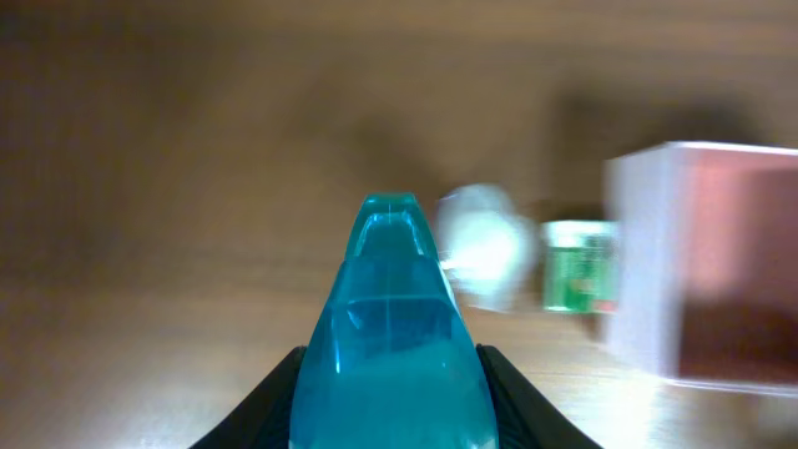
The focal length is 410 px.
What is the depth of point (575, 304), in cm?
38.0
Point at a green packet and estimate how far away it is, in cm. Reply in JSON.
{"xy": [580, 241], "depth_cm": 37.6}
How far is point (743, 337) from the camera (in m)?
0.406
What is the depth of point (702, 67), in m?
0.404
